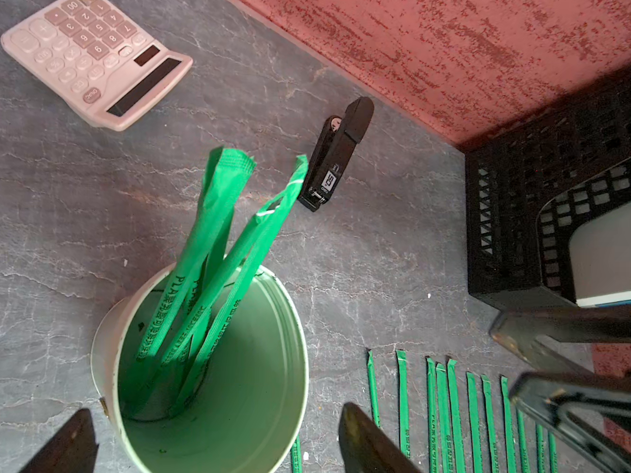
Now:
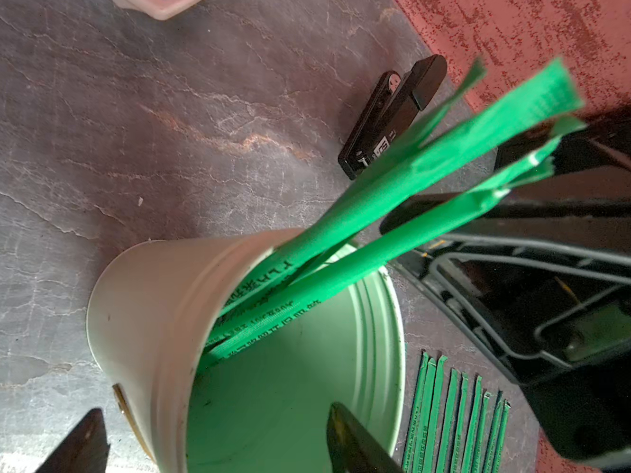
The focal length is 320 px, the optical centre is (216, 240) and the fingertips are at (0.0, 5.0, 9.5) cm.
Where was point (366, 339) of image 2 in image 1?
[284, 332]
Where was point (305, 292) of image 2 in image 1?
[205, 296]
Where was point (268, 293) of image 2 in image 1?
[190, 304]
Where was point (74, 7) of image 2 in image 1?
[61, 135]
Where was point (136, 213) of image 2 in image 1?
[123, 272]
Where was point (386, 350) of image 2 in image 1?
[294, 338]
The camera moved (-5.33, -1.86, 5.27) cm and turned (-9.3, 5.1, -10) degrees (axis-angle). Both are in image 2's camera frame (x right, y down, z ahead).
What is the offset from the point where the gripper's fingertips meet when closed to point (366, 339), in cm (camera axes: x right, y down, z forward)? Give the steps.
Match in image 1: (284, 332)
Lens distortion: small
Corrected for the turn = (284, 332) rotated by (9.3, -5.1, 10) degrees = (241, 285)
Disparity in x = 241 − 366 = -125 px
Pixels from centre = 241 − 216 = 25 px
Depth = (focal length × move right − pixels from centre × move ahead) ÷ disparity = (320 × (-5.33) − 25 × 5.27) ÷ (-125) = (-1705.6 − 131.75) ÷ (-125) = -1837.35 ÷ (-125) = 14.7 cm
Right of the camera ≈ 6.9 cm
Down from the camera ≈ 4.3 cm
Offset = (right, down, depth) − fingertips = (6.9, 4.3, 14.7) − (0.0, 5.0, 9.5) = (6.9, -0.7, 5.2) cm
Between the fingers? no
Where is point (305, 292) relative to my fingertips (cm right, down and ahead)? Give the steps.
Match in image 1: (205, 296)
Lens distortion: small
Corrected for the turn = (205, 296) rotated by (9.3, -5.1, 10) degrees = (172, 239)
Disparity in x = 172 − 305 = -133 px
Pixels from centre = 172 − 216 = -44 px
Depth = (focal length × move right − pixels from centre × move ahead) ÷ disparity = (320 × (-5.33) − (-44) × 5.27) ÷ (-133) = (-1705.6 − (-231.88)) ÷ (-133) = -1473.72 ÷ (-133) = 11.1 cm
Right of the camera = (x − centre x) × depth ÷ focal length = (305 − 216) × 11.1 ÷ 320 = 3.1 cm
Down from the camera = (y − centre y) × depth ÷ focal length = (292 − 240) × 11.1 ÷ 320 = 1.8 cm
Offset = (right, down, depth) − fingertips = (3.1, 1.8, 11.1) − (0.0, 5.0, 9.5) = (3.1, -3.2, 1.6) cm
Between the fingers? no
